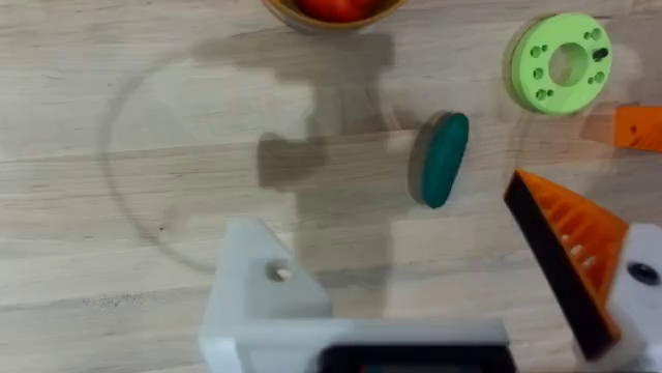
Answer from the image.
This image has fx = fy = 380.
Query: What's the camera depth reading for the dark green vegetable at (x=444, y=159)? (Unit: meters)
Result: 0.348 meters
Query: In this picture, how far from the camera is point (x=528, y=98)? (Unit: meters)
Result: 0.358 meters
Query: Point (x=155, y=181) and the dark green vegetable at (x=444, y=159): distance? (Unit: meters)
Result: 0.268 meters
Query: Between point (x=62, y=284) and point (x=470, y=167), what's the distance? (Unit: meters)
Result: 0.404 meters
Query: Please tell me the depth of point (x=62, y=284) as seen from the camera. (Unit: meters)
Result: 0.348 meters
Query: Say the depth of point (x=159, y=263). (Unit: meters)
Result: 0.355 meters
Query: I want to know how far point (x=155, y=181) is from the camera. (Unit: meters)
Result: 0.349 meters
